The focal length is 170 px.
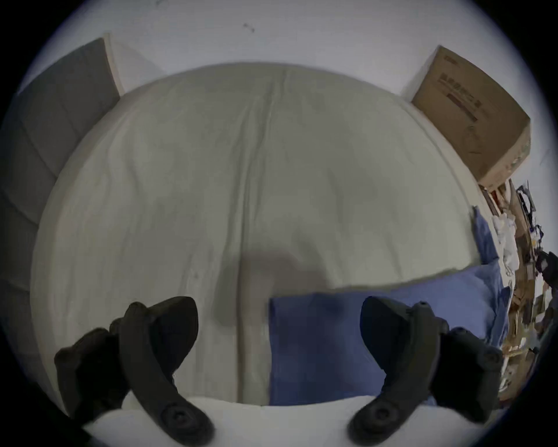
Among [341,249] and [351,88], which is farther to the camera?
[351,88]

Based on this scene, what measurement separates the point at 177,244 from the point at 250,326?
85 mm

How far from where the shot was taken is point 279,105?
23.6 cm

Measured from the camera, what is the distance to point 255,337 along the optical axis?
0.096 metres

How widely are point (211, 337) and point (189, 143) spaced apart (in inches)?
8.30

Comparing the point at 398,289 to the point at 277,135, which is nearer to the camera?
the point at 398,289

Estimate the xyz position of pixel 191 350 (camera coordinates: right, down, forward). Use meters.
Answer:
(-0.063, 0.091, 0.084)

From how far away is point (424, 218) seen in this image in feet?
0.539

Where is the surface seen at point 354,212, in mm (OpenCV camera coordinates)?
(74, -12, 152)

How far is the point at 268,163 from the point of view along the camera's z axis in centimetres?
16.8

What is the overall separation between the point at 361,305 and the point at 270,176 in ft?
0.468

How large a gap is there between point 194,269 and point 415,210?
25.3cm

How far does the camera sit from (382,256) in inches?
5.27

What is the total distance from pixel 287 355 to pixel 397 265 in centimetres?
12.7

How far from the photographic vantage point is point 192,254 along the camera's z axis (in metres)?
0.117

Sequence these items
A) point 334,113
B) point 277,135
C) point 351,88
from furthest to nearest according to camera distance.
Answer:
point 351,88 → point 334,113 → point 277,135

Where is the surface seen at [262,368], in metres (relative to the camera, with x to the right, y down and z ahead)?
(-0.011, 0.100, 0.086)

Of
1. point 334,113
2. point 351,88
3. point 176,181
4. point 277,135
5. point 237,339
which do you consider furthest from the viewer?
point 351,88

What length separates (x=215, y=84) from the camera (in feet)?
0.914

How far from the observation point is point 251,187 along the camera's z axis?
151 millimetres

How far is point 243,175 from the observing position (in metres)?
0.157

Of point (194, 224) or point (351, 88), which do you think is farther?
point (351, 88)

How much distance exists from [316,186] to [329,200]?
19mm
